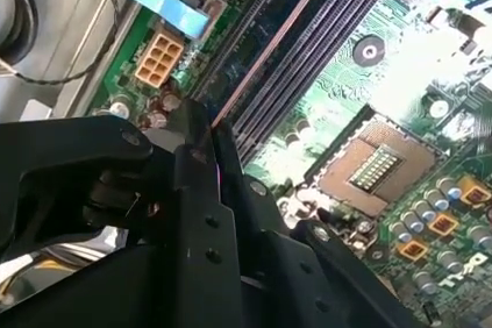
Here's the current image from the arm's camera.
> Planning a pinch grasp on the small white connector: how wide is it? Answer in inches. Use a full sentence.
The small white connector is approximately 0.5 in in width.
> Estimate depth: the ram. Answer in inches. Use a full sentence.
Judging by eye, the ram is 6.2 in from the camera.
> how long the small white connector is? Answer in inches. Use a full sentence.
The estimated length of the small white connector is 0.8 in.
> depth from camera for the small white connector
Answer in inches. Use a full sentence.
The estimated depth of the small white connector from the camera is 6.3 in.
